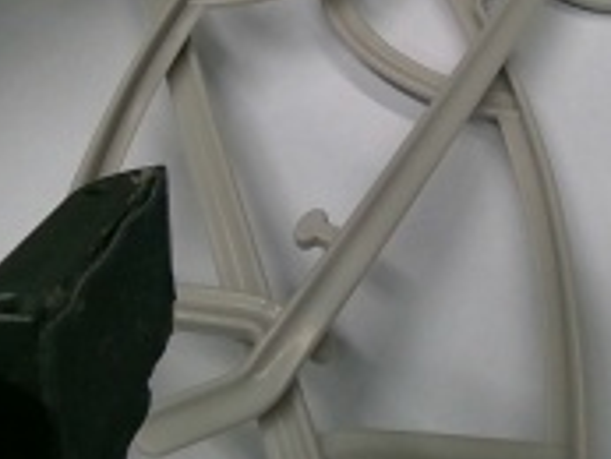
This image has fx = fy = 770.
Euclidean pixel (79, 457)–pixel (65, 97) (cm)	19.6
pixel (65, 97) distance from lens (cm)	25.3
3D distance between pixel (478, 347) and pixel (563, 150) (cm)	6.6
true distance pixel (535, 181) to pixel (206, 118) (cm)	9.5
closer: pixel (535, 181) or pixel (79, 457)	pixel (79, 457)
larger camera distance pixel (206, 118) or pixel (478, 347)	pixel (206, 118)
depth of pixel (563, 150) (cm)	21.4
